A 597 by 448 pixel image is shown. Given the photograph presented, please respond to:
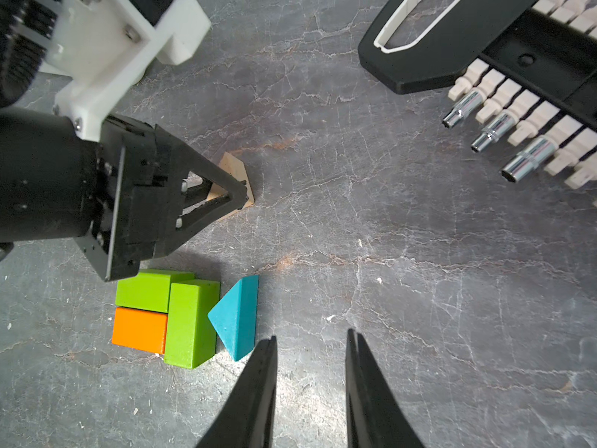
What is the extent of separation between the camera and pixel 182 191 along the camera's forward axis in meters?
0.151

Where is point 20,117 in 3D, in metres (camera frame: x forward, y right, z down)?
(0.110, -0.119, -0.043)

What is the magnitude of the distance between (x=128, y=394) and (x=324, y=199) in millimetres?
264

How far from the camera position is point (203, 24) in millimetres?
143

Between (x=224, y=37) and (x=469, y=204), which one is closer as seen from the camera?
(x=469, y=204)

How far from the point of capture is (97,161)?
130mm

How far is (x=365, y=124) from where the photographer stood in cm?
21.4

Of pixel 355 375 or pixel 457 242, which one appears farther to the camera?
pixel 457 242

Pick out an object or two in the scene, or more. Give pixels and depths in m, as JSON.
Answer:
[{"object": "teal triangular prism", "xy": [236, 319], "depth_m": 0.200}, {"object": "orange cuboid", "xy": [139, 329], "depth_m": 0.228}]

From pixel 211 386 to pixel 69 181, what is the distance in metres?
0.193

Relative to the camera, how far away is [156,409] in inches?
9.74

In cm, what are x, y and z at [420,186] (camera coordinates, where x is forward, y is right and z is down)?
(19.5, 9.6, -2.7)

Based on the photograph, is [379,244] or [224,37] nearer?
[379,244]

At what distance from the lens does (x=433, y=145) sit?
195mm

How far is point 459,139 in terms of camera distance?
0.189 m

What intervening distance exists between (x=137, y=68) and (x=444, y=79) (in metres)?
0.197

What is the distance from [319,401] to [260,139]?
0.217 metres

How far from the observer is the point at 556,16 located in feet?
0.511
